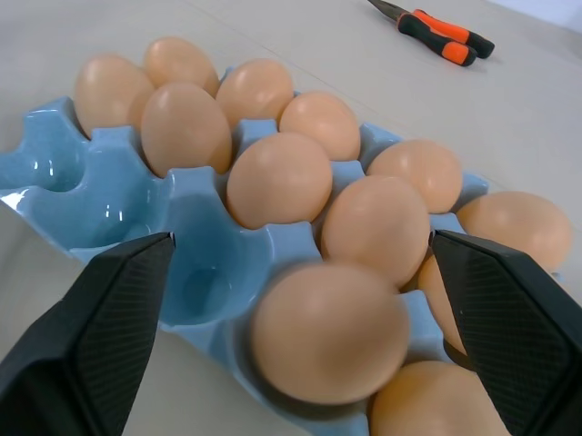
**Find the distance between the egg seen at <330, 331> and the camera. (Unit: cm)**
~9 cm.

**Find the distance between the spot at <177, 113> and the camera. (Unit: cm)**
~16 cm.

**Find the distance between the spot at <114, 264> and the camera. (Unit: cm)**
~7 cm.

